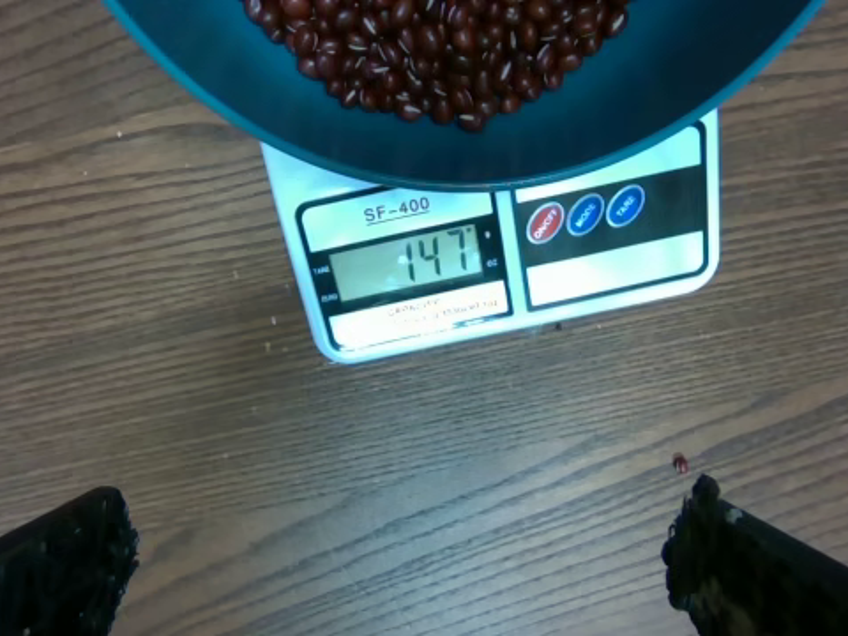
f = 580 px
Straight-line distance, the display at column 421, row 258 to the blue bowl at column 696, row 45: 10 cm.
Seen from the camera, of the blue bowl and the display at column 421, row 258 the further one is the display.
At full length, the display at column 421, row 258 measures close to 5 cm.
